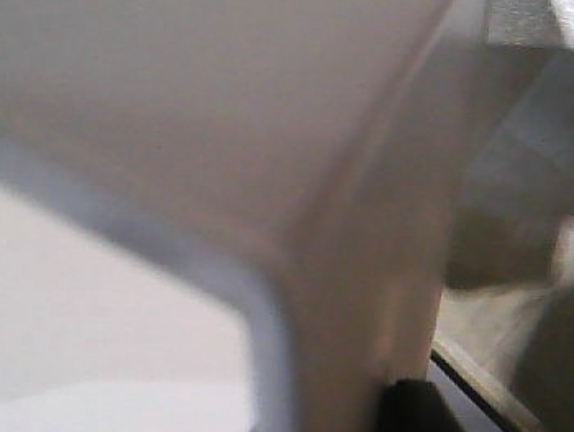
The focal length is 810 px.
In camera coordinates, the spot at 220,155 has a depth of 0.08 meters.
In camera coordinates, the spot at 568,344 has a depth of 0.67 meters.
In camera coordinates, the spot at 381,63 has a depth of 0.10 meters.
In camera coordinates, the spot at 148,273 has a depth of 0.34 meters.
